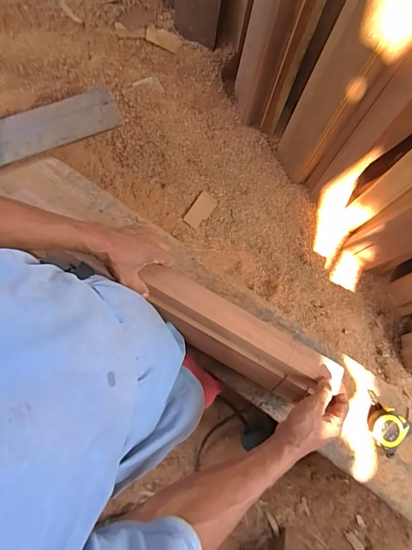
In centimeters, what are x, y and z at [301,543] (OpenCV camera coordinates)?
(32.2, 80.8, 118.3)

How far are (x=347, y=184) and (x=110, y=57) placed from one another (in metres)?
0.72

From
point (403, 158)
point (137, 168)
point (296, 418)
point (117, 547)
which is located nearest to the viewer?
point (117, 547)

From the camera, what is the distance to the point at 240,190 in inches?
38.23

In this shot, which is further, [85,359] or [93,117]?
[93,117]

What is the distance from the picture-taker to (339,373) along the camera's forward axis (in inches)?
23.03

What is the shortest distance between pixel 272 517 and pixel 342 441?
2.265 feet

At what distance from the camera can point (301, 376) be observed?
1.948 ft

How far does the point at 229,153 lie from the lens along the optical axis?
964mm

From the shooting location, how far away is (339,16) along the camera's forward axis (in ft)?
1.96

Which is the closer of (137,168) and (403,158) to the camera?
(403,158)

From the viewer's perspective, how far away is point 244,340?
0.61m

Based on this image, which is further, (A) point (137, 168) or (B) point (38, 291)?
(A) point (137, 168)

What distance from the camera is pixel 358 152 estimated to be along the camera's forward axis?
75.2cm

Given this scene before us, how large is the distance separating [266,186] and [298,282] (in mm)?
289

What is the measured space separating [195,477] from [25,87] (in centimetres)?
90.7

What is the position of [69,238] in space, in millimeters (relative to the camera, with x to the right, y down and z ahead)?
(-184, -63, 544)

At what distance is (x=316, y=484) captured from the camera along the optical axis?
1.21m

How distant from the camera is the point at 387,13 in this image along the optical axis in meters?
0.50

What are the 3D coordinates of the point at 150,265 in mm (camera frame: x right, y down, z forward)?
(-85, -27, 636)

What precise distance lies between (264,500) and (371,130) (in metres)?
1.19

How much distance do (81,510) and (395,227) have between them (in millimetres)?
749

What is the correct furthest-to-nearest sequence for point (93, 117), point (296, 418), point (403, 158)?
point (93, 117) → point (403, 158) → point (296, 418)
